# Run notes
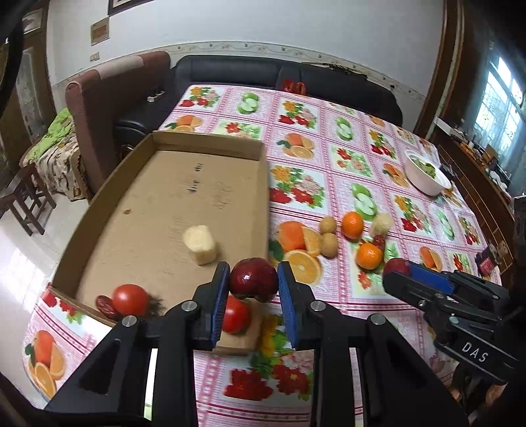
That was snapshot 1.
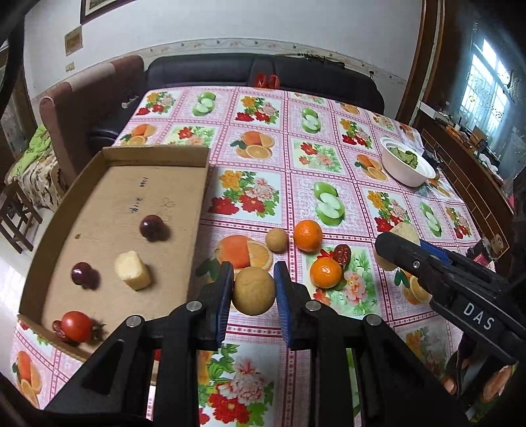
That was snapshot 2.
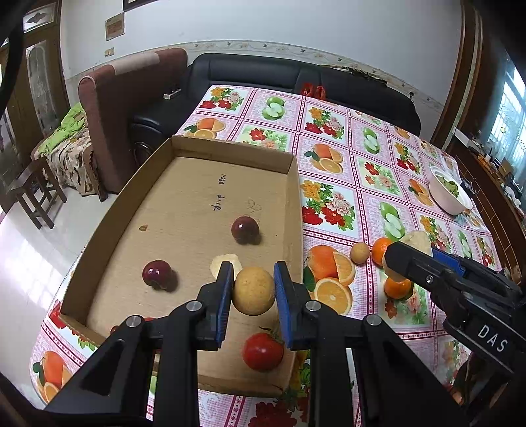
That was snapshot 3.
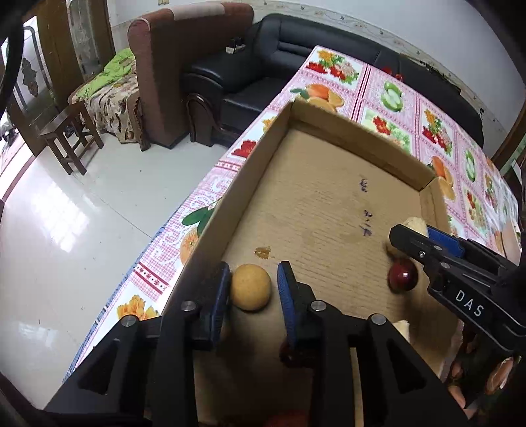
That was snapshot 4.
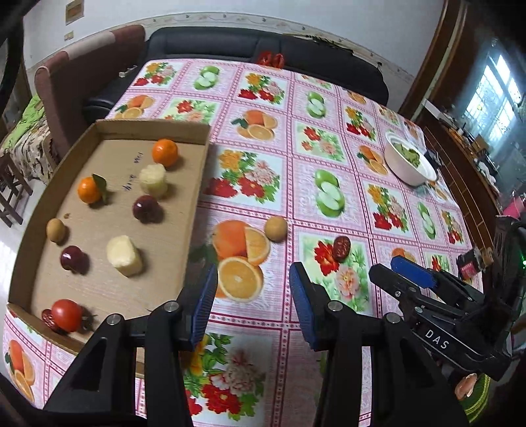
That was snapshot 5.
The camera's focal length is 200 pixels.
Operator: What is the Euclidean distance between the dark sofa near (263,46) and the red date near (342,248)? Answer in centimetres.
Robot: Best guess: 136.8 centimetres.
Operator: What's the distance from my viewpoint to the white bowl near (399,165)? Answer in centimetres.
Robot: 31.4 centimetres, roughly.
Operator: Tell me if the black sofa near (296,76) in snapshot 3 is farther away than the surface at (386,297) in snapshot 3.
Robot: yes
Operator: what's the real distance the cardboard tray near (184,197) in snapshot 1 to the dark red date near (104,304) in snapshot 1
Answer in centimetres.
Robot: I'd say 17.2 centimetres.
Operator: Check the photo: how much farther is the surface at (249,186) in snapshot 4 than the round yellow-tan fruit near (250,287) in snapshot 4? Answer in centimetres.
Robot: About 4.7 centimetres.
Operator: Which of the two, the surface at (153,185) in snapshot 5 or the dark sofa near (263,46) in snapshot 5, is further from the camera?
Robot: The dark sofa near (263,46) in snapshot 5 is farther.
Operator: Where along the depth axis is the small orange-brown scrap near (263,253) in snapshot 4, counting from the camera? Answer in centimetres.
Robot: The small orange-brown scrap near (263,253) in snapshot 4 sits about 14.5 centimetres away.
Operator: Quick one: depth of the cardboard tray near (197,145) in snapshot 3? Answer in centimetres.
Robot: Close to 30.2 centimetres.
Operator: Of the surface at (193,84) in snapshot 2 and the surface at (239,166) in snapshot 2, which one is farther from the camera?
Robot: It would be the surface at (193,84) in snapshot 2.
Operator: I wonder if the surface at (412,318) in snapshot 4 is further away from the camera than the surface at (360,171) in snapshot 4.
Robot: no
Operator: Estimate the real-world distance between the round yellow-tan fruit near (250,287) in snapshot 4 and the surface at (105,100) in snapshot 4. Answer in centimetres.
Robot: About 170.7 centimetres, straight-line.
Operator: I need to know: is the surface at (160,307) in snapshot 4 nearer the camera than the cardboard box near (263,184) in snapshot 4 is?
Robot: yes
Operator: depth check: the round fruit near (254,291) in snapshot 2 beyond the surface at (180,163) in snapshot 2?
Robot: no
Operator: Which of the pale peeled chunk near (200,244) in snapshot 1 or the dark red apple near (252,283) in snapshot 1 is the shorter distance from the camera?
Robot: I'd say the dark red apple.
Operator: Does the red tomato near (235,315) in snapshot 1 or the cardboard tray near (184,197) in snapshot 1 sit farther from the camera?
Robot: The cardboard tray, by depth.
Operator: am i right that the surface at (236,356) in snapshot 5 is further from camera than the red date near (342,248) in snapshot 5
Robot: no
